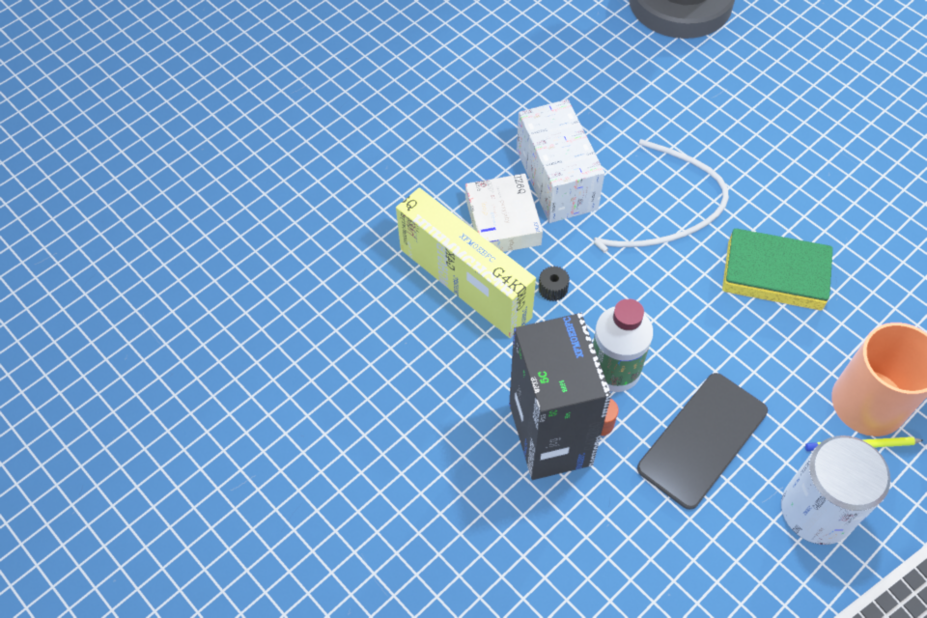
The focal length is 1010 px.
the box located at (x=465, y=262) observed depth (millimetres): 1085
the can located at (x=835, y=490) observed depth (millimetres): 925
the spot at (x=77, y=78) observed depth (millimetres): 1344
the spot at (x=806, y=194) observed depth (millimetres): 1232
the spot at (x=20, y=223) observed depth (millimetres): 1224
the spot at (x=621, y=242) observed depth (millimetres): 1191
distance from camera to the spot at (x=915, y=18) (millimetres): 1381
